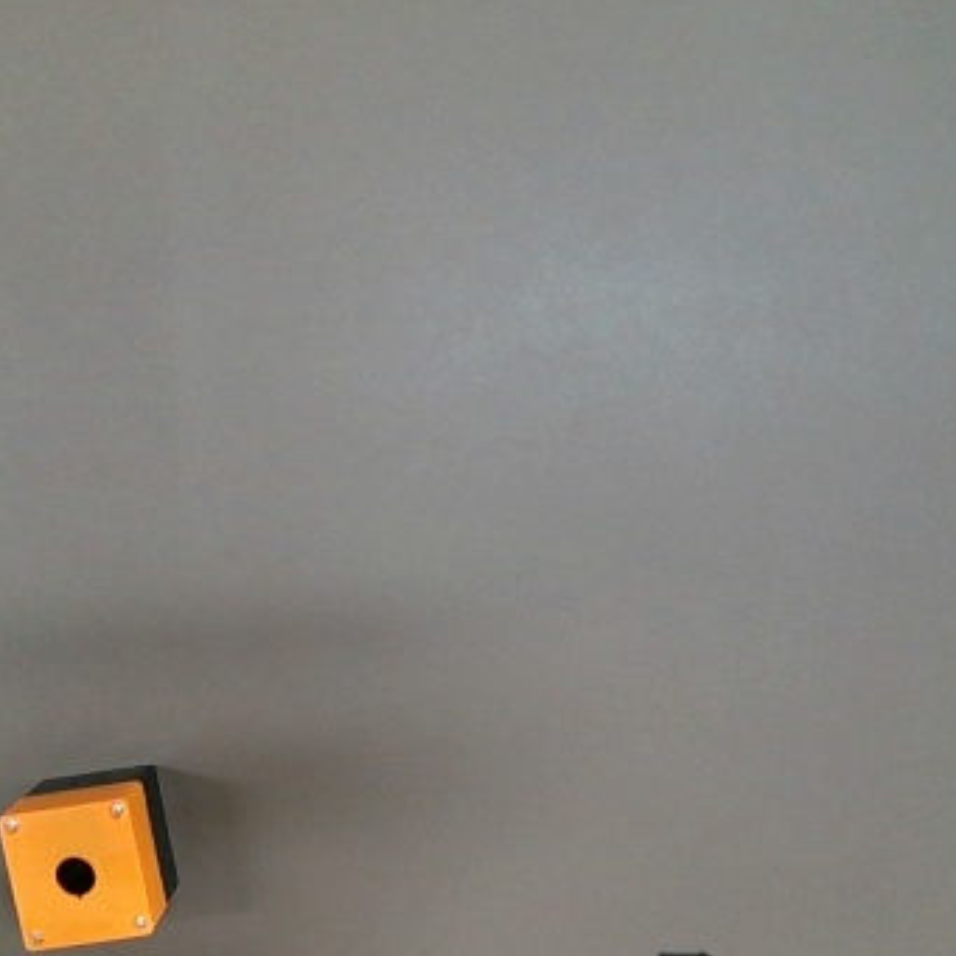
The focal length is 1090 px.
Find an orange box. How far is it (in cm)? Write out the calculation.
Position in the image: (88, 853)
Edge pixels: (10, 875), (170, 843)
Size in the image = √((170 − 10)² + (875 − 843)²) = 163 px
Real size ≈ 8.8 cm
Distance from the camera = focal length × real size ÷ size in the image = 1090 × 8.8 ÷ 163 = 58.8 cm
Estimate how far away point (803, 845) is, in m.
0.642
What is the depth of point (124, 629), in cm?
63.0
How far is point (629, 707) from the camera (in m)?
0.632
